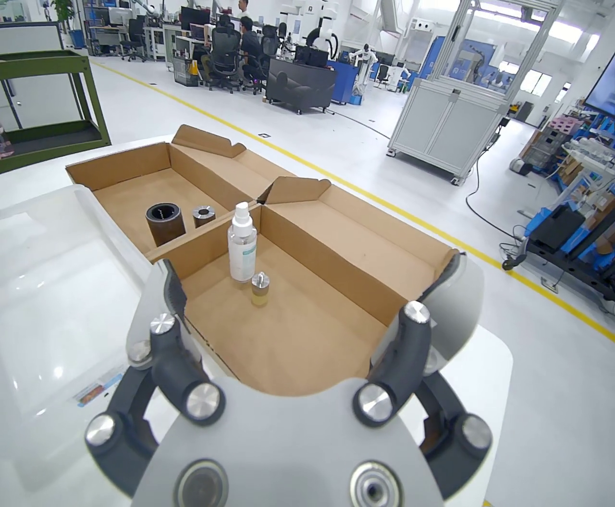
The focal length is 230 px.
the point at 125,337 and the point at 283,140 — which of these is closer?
the point at 125,337

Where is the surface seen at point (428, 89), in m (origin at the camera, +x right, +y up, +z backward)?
(1.242, 1.481, -2.098)

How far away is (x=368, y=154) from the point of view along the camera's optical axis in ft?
8.337

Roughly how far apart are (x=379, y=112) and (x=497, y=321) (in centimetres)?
420.6

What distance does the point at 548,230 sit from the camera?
1.445 meters

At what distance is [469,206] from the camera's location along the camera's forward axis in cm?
208.5

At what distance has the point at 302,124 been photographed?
2.934 m

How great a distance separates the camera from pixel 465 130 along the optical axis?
82.16 inches

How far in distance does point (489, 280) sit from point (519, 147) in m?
5.054

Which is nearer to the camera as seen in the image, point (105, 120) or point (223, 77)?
point (105, 120)

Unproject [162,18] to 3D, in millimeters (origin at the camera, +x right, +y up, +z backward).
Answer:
(-2595, 4286, -4019)

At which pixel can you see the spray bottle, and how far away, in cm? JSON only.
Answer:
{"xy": [241, 245], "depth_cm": 31.2}

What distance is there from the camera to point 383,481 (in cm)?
4.3

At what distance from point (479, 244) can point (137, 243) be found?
2.048m

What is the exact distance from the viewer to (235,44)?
126.99 inches

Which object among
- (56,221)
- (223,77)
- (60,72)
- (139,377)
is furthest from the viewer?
(223,77)

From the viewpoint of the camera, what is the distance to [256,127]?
258.3 centimetres

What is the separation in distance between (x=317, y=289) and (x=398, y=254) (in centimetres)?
18.4
